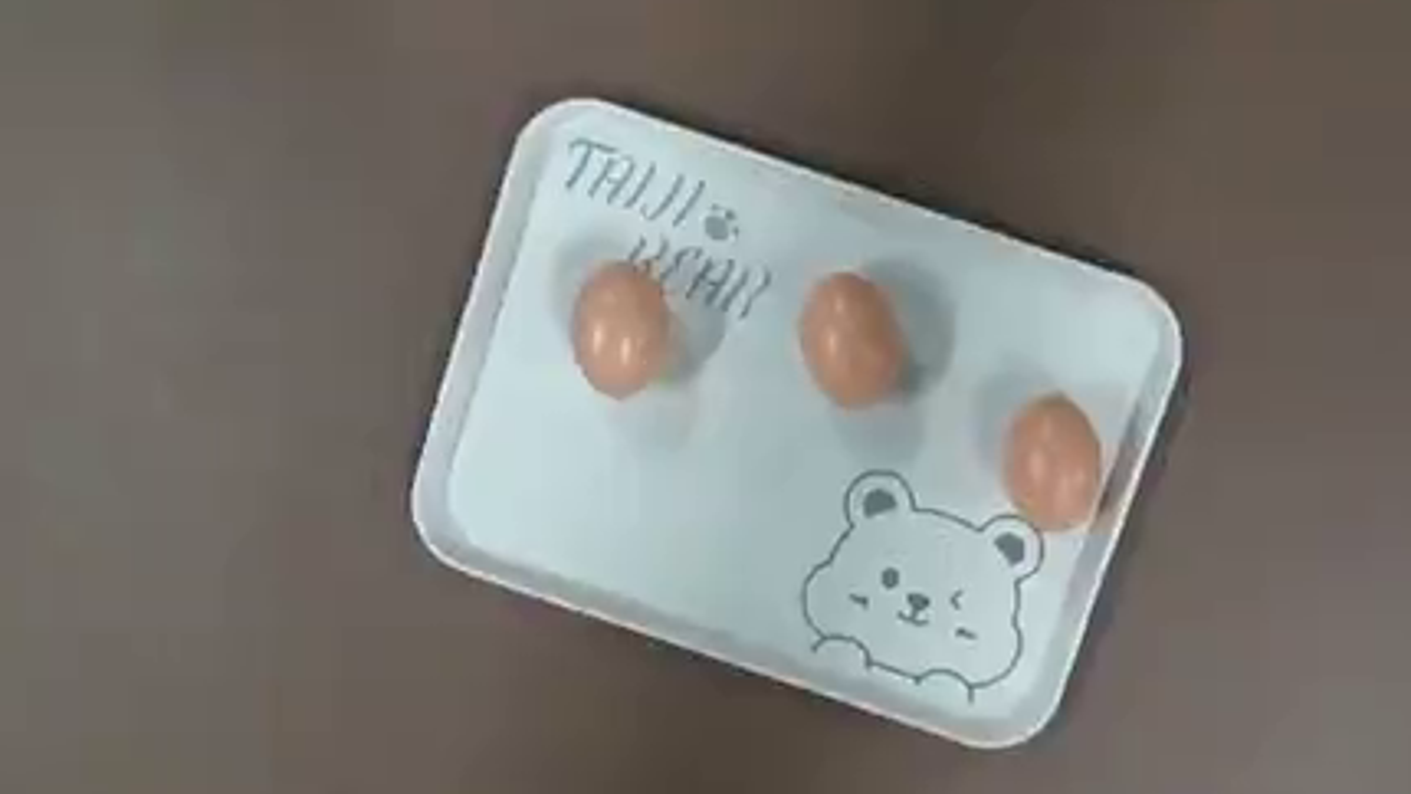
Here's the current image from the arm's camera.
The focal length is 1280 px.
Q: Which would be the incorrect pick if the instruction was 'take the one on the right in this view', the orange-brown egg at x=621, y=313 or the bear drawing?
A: the orange-brown egg
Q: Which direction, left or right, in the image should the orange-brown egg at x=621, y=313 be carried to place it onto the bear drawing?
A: right
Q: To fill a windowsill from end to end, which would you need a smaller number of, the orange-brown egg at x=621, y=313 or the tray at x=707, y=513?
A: the tray
